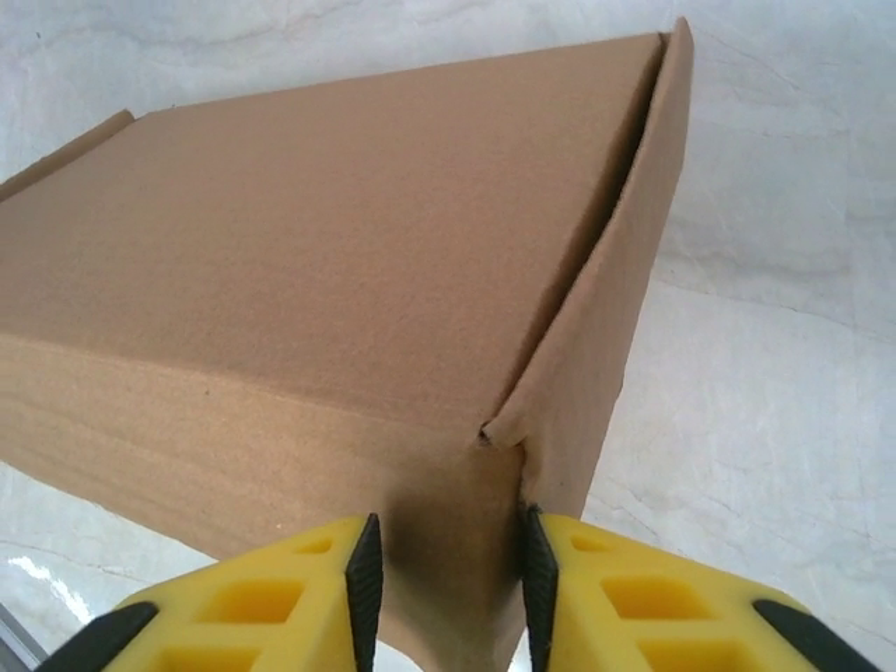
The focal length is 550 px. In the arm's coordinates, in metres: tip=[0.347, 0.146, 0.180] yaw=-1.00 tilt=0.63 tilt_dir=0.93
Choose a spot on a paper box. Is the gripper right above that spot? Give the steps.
Paper box: pixel (322, 266)
Going straight down, the gripper lands at: (450, 545)
Gap right in the picture: about -0.037 m
Gap up in the picture: about 0.058 m
Picture right, in the arm's axes = (cos(yaw), sin(yaw)) = (cos(-1.00), sin(-1.00)) = (0.540, -0.841)
Picture up, in the arm's axes = (-sin(yaw), cos(yaw)) = (0.841, 0.540)
Move = gap right * picture right + gap up * picture up = -0.037 * (0.540, -0.841) + 0.058 * (0.841, 0.540) = (0.029, 0.062) m
New position = tip + move = (0.347, 0.146) + (0.029, 0.062) = (0.376, 0.208) m
Length of the move = sqrt(0.029^2 + 0.062^2) = 0.068 m
Lined up (within 0.02 m)? 0.068 >= 0.02, so no
